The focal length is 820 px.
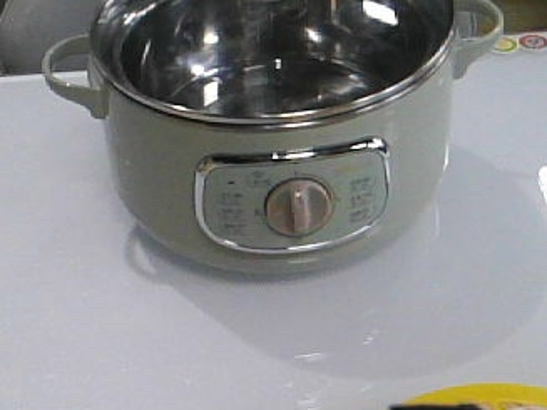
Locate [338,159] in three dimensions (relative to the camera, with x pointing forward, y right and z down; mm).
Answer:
(483, 38, -26)

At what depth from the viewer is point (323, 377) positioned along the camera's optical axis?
0.505 meters

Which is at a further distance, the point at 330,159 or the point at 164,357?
the point at 164,357

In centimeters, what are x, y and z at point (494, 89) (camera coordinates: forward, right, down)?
(72.8, 18.8, -9.8)

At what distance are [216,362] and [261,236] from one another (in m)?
0.086

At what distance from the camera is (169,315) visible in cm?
54.7

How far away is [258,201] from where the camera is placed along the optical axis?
49.1 cm

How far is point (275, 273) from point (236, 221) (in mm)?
83

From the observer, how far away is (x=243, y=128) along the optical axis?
1.541ft

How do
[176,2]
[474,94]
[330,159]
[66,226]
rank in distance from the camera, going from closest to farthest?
[330,159] → [176,2] → [66,226] → [474,94]

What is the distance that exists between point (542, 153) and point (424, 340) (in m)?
0.217

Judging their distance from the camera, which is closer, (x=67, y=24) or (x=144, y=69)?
(x=144, y=69)

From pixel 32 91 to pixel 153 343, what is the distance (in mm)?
333

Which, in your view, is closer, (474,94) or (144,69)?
(144,69)

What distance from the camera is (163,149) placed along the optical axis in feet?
1.627

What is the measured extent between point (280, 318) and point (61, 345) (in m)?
0.145

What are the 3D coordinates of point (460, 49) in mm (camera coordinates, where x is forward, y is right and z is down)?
(553, 121, -101)

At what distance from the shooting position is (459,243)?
0.590 m

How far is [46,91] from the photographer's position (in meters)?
0.757

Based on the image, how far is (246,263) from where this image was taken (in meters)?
0.531

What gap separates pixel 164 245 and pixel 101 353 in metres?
0.087

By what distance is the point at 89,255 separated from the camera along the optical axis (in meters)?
0.592

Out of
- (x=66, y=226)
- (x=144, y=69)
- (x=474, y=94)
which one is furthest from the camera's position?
(x=474, y=94)
